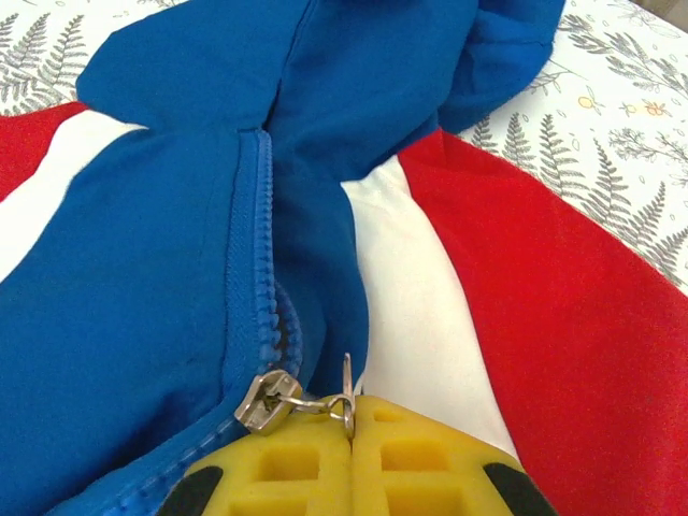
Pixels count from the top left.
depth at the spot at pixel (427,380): 140 mm
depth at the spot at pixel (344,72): 192 mm
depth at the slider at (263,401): 78 mm
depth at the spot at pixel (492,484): 58 mm
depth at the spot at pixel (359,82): 190 mm
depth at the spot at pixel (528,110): 246 mm
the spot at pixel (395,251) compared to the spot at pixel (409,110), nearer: the spot at pixel (395,251)
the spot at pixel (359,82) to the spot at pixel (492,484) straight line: 173 mm
